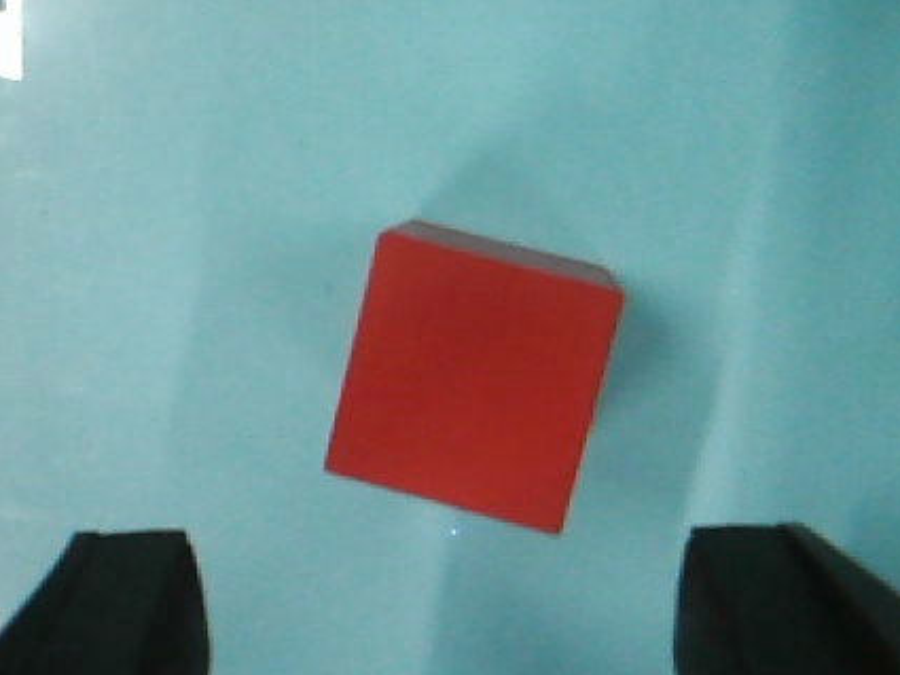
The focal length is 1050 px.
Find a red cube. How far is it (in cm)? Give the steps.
Position in the image: (479, 354)
Opposite edges: (353, 341), (593, 404)
Apparent span = √((593 - 353)² + (404 - 341)²) = 248 px
True span ≈ 3.4 cm
Distance from the camera = focal length × true span / apparent span = 1050 × 3.4 / 248 = 14.4 cm
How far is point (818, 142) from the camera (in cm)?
18.1
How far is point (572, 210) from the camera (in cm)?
18.7
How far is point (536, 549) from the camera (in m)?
0.196
